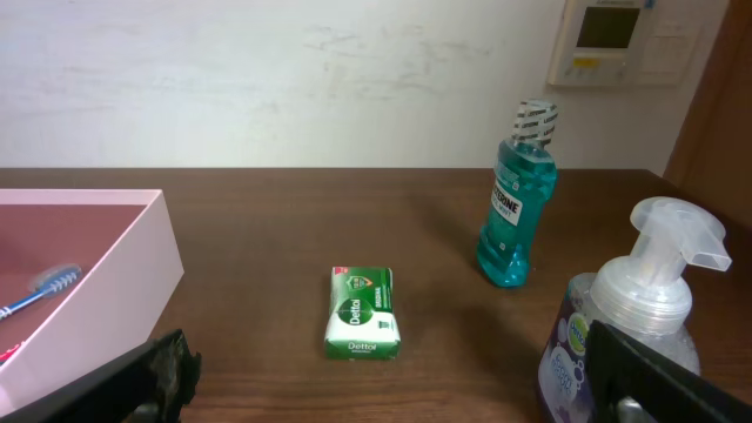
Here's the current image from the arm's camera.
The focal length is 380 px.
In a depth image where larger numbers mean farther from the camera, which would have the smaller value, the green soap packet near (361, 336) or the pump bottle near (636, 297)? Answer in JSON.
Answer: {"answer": "the pump bottle"}
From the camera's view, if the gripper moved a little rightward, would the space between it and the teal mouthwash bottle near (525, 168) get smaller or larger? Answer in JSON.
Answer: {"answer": "smaller"}
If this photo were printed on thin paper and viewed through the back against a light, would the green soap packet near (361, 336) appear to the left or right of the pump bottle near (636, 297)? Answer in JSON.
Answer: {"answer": "right"}
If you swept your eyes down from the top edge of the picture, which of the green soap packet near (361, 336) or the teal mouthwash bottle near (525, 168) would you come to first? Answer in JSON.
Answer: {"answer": "the teal mouthwash bottle"}
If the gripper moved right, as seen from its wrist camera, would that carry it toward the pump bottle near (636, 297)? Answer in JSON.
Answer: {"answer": "yes"}
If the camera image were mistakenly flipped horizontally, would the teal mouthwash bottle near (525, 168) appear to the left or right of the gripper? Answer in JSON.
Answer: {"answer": "left"}
